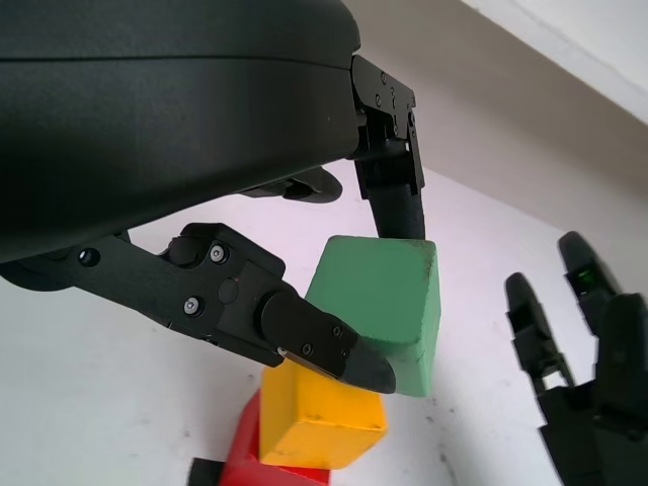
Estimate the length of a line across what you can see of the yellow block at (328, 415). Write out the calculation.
Real size ≈ 5.9 cm
Opposite edges: (260, 412), (385, 419)
Size in the image = sqrt((385 - 260)^2 + (419 - 412)^2) = 125 px
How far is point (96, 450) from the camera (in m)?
0.194
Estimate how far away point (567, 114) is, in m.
0.589
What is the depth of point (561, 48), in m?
0.490
